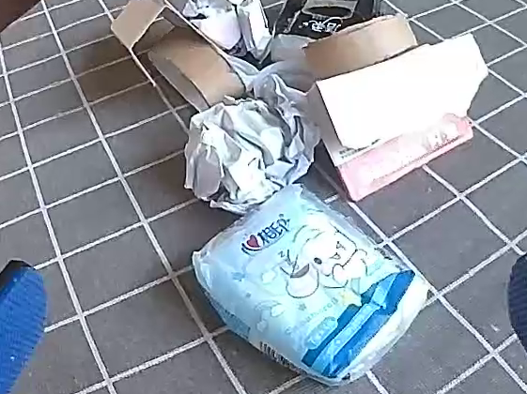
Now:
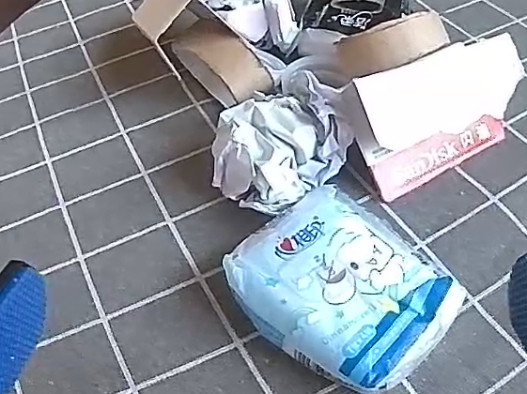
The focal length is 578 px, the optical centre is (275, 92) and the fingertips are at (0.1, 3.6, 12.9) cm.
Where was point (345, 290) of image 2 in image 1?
[309, 284]
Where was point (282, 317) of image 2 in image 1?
[247, 310]
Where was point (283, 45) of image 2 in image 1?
[255, 51]
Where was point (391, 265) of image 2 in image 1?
[354, 259]
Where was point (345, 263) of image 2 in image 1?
[308, 258]
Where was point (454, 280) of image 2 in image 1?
[417, 275]
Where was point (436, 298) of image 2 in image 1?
[398, 291]
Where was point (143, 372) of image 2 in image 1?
[117, 366]
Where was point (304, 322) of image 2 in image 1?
[268, 314]
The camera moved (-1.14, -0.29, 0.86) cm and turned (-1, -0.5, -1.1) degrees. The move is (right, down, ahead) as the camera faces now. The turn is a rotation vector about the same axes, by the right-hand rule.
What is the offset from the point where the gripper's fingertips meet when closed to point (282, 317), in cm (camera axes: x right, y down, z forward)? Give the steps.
Match in image 1: (247, 310)
Lens distortion: significant, but it mostly cancels in the depth
Corrected for the turn = (247, 310) rotated by (1, 0.5, 1.1) degrees = (248, 298)
Shift in x = 248 - 282 = -34 px
Pixels from centre = 248 - 275 = -27 px
Depth = (focal length * move right - pixels from centre * move ahead) / shift = (578 * (-1.14) - (-27) * 0.86) / (-34) = (-658.92 - (-23.22)) / (-34) = -635.7 / (-34) = 18.7 cm
Right of the camera ≈ 0.2 cm
Down from the camera ≈ 7.7 cm
Offset = (right, down, depth) - fingertips = (0.2, 7.7, 18.7) - (0.1, 3.6, 12.9) = (0.1, 4.1, 5.8) cm
Would the fingertips close on that exact spot? no
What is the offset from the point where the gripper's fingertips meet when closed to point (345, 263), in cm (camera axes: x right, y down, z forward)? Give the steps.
Match in image 1: (308, 258)
Lens distortion: small
Corrected for the turn = (308, 258) rotated by (1, 0.5, 1.1) degrees = (310, 248)
Shift in x = 310 - 345 = -35 px
Pixels from centre = 310 - 275 = 35 px
Depth = (focal length * move right - pixels from centre * move ahead) / shift = (578 * (-1.14) - 35 * 0.86) / (-35) = (-658.92 - 30.1) / (-35) = -689.02 / (-35) = 19.7 cm
Right of the camera ≈ 2.5 cm
Down from the camera ≈ 6.0 cm
Offset = (right, down, depth) - fingertips = (2.5, 6.0, 19.7) - (0.1, 3.6, 12.9) = (2.4, 2.4, 6.8) cm
Would the fingertips close on that exact spot? no
